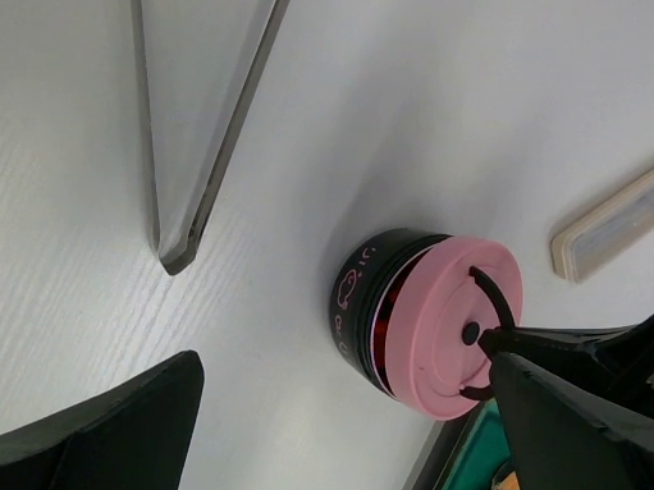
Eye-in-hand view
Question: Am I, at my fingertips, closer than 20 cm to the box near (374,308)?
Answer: yes

